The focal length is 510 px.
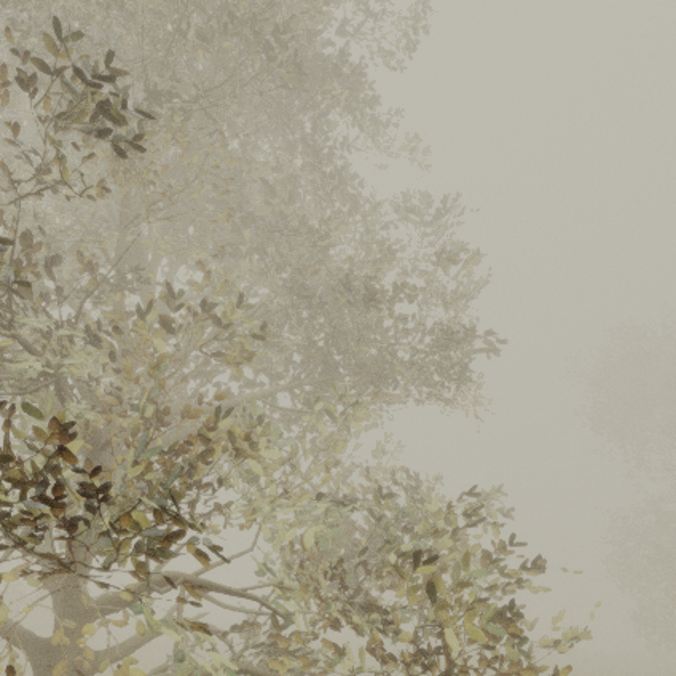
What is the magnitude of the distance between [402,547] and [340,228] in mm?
5889

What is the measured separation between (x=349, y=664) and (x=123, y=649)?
3136mm

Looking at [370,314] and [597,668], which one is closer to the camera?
[370,314]

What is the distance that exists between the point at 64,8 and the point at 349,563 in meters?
9.23

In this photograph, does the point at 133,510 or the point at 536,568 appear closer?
the point at 133,510

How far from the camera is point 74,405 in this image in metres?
4.93

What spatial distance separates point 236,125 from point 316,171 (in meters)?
1.61

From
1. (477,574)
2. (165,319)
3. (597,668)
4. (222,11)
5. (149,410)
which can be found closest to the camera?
(477,574)

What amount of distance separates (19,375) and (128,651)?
366cm

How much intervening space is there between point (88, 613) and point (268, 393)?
378cm

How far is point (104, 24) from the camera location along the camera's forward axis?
5.53 meters

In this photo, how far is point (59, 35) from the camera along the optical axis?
9.52 feet

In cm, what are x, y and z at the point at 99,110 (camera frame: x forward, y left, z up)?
(292, 145, 138)

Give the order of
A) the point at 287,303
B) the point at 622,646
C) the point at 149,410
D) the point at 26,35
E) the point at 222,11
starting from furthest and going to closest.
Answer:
1. the point at 622,646
2. the point at 287,303
3. the point at 222,11
4. the point at 26,35
5. the point at 149,410

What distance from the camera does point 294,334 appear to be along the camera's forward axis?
8467 millimetres

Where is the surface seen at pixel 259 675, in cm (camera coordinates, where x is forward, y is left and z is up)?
(580, 89, -367)

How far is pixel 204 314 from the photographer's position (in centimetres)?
498

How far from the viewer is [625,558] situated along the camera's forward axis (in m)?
29.0

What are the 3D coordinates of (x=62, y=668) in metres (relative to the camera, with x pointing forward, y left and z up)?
(2.45, 1.31, -1.56)

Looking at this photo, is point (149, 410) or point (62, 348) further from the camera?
point (62, 348)

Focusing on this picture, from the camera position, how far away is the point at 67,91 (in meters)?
3.06

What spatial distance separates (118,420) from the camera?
14.2 feet
